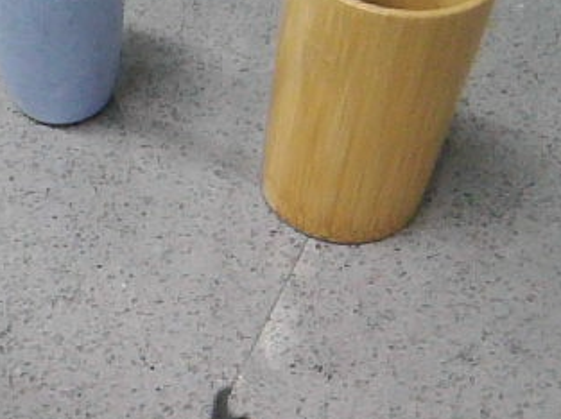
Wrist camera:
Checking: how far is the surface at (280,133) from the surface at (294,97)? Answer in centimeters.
2.7

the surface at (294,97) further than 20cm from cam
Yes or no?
yes

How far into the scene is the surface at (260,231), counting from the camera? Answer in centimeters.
42.1

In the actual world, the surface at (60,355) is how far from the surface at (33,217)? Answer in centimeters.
8.0

